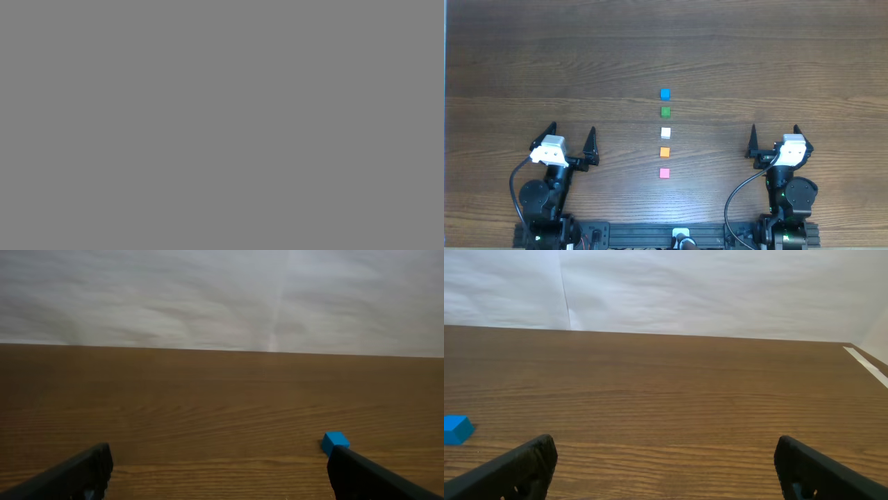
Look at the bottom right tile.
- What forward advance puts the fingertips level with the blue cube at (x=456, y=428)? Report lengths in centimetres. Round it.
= 14
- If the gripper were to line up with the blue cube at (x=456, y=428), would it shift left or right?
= left
